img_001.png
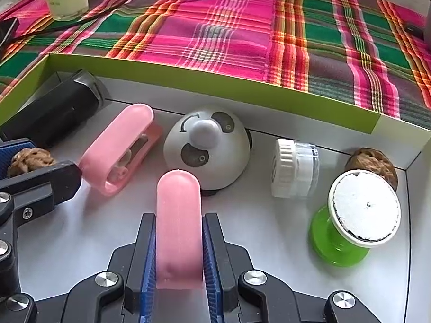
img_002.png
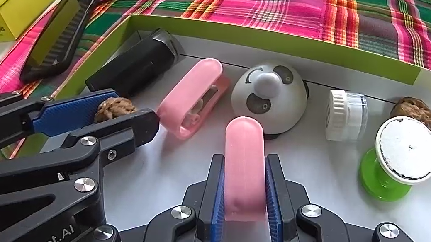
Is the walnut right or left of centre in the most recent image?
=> right
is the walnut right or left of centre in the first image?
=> right
